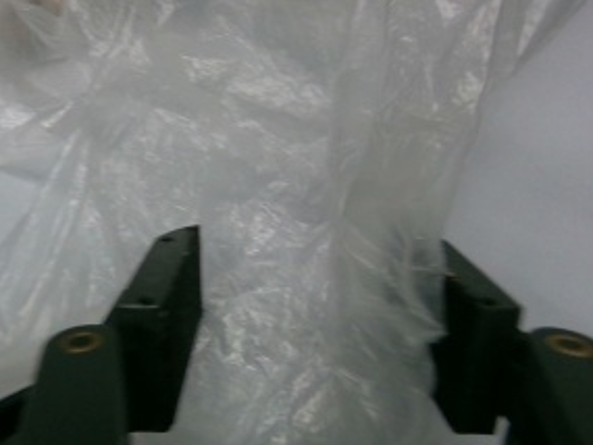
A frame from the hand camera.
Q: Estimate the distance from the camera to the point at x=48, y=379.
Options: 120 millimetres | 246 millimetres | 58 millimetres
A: 58 millimetres
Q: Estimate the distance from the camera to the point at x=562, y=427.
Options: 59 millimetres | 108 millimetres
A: 59 millimetres
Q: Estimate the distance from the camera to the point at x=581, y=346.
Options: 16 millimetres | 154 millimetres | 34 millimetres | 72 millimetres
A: 72 millimetres
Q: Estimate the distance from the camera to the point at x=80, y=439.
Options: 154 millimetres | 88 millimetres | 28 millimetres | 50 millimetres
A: 50 millimetres
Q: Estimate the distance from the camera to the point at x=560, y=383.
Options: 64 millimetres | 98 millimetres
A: 64 millimetres
